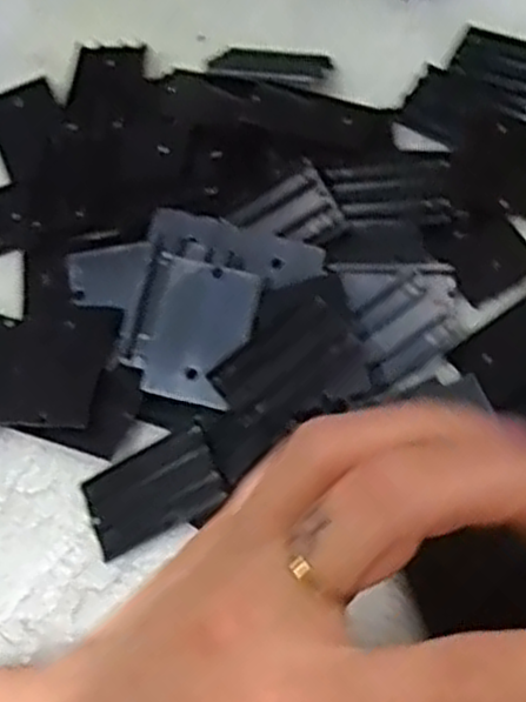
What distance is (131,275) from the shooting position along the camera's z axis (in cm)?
39.0

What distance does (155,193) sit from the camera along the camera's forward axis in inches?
16.06

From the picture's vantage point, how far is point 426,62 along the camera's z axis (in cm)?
44.2

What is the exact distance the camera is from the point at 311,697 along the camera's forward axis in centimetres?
16.6

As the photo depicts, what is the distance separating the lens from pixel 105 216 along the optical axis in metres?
0.415

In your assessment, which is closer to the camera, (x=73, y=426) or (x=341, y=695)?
(x=341, y=695)

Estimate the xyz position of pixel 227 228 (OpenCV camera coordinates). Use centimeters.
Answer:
(-1.4, -4.9, 39.1)

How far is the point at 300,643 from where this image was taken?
0.172 metres

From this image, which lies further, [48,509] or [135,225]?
[135,225]

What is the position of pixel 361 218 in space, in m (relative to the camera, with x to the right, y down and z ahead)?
(0.042, -0.055, 0.391)

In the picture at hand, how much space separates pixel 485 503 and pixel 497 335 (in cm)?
20.0

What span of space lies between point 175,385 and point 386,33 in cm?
21.6

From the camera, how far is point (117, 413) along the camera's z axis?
1.221 feet

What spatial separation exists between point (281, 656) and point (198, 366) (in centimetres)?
20.7

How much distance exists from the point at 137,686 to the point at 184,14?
0.392 m

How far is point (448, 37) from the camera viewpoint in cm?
45.4

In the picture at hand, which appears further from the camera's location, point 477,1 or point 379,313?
point 477,1

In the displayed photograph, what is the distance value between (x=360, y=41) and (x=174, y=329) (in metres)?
0.187

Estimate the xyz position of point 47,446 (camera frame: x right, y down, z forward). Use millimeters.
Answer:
(-87, 40, 382)

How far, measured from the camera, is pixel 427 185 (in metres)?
0.398

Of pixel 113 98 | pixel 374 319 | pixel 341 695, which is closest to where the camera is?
pixel 341 695

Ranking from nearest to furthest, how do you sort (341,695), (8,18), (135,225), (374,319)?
(341,695)
(374,319)
(135,225)
(8,18)
